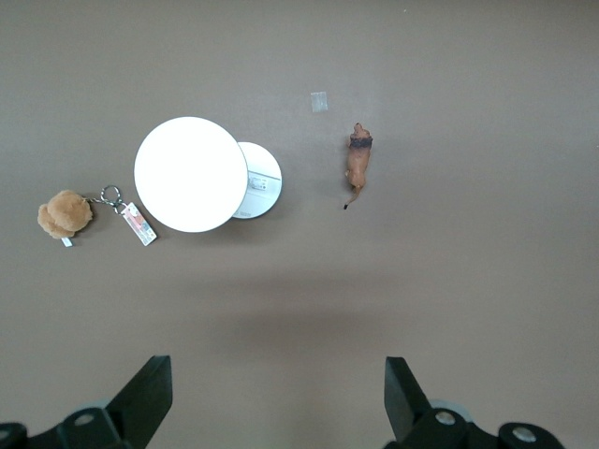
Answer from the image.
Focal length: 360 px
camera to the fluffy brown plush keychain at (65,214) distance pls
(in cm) 55.8 centimetres
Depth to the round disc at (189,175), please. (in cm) 37.2 centimetres
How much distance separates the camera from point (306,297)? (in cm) 61.9 centimetres
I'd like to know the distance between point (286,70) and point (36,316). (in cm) 59.4 centimetres
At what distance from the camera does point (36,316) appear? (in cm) 61.8 centimetres
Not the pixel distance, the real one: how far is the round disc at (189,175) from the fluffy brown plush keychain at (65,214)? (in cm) 31.5 centimetres
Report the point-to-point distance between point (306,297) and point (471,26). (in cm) 51.2 centimetres
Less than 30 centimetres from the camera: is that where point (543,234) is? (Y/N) N
